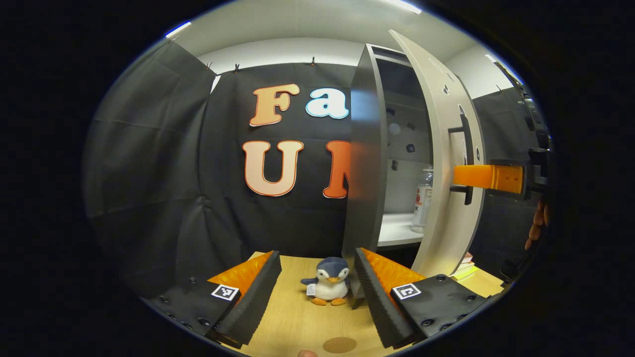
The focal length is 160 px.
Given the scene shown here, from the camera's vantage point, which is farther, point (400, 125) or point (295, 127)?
point (295, 127)

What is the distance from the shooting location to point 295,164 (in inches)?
30.07

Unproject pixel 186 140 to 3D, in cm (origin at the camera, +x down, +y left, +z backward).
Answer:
(-26.4, 74.0, -64.6)

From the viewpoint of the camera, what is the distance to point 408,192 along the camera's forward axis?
583 mm

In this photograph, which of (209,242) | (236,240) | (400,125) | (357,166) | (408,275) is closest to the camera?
(408,275)

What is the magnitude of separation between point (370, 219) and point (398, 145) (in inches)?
16.97

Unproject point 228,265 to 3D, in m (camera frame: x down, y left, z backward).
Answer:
(0.631, 0.577, -0.782)

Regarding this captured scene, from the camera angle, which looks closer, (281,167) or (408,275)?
(408,275)

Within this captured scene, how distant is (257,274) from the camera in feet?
0.31

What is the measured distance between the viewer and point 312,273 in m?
0.62

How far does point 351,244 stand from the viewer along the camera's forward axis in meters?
0.48

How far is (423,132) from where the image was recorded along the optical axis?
57.7cm

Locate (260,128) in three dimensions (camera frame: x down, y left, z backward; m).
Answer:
(-0.322, 0.302, -0.780)

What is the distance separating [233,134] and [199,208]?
528 mm

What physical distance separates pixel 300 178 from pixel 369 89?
1.782ft

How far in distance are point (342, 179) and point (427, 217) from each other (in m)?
0.46

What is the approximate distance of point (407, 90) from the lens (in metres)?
0.52

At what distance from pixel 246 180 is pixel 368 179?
645 millimetres

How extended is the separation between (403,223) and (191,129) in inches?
45.39

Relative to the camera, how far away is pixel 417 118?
22.79 inches

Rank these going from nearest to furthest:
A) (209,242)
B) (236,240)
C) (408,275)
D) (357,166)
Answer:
(408,275) < (357,166) < (209,242) < (236,240)

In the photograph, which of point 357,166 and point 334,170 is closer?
point 357,166

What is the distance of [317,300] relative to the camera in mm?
410
